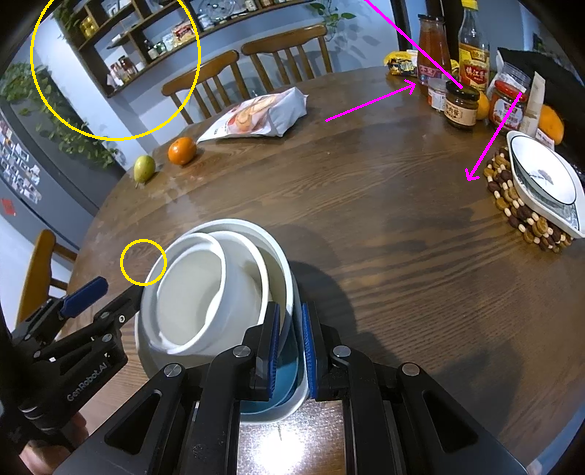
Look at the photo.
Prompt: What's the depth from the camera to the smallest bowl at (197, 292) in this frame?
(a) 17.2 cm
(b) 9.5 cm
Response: a

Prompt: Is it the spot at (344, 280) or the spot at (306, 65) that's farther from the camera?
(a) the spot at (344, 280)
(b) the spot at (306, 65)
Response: b

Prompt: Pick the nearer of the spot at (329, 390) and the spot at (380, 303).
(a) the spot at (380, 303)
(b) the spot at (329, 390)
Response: b

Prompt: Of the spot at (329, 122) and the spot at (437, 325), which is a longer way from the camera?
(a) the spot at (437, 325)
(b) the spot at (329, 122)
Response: b

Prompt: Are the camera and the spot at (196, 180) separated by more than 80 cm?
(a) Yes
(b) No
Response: b

